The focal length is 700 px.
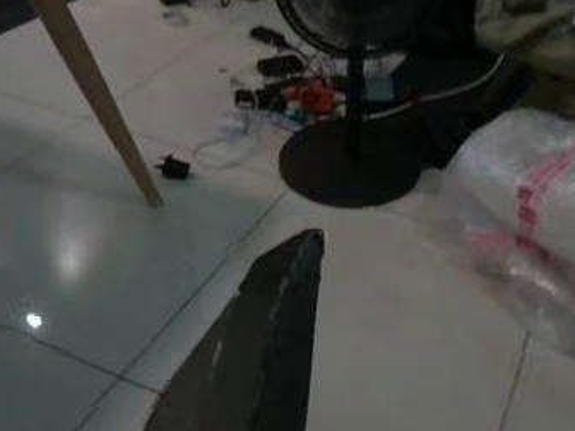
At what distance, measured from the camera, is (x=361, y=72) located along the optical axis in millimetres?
1355

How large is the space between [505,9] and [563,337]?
615 mm

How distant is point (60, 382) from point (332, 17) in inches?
28.62

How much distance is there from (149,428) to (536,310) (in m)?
1.144

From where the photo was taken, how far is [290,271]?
3.79 inches

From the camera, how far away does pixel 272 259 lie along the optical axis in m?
0.102

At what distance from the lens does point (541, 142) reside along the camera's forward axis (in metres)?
1.105

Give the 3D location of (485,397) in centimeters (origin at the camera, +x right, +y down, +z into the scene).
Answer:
(29.4, 27.1, 103.2)

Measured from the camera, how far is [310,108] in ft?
5.307

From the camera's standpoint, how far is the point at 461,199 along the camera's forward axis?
1.246 m

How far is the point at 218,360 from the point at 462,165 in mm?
1161

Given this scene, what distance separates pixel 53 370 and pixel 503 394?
66.4 cm

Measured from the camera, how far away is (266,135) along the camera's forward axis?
157.2 cm

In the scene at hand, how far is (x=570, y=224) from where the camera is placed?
3.299ft

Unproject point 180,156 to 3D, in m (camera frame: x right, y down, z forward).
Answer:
(-0.221, -0.127, 1.520)

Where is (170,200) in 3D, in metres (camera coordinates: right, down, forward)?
(-0.221, -0.031, 1.402)

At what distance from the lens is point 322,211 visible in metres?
1.369

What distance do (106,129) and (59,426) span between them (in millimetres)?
498
